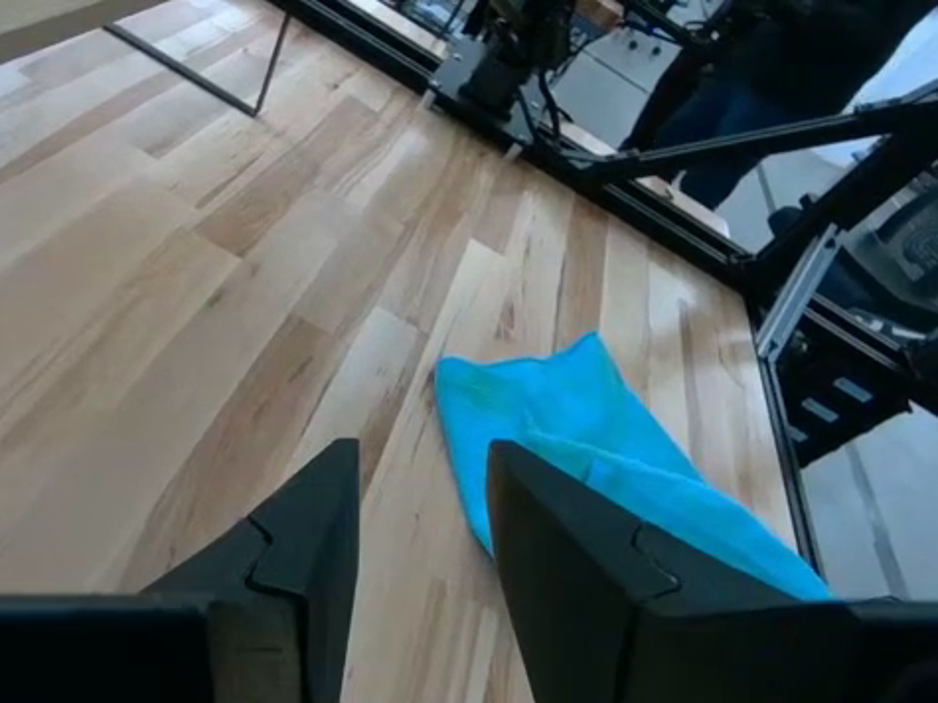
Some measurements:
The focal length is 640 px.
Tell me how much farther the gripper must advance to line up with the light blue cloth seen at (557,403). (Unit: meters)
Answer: That'd be 0.306m.
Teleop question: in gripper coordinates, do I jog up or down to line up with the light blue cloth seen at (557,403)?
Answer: The gripper should go down.
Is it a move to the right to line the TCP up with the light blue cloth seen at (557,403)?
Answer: Yep
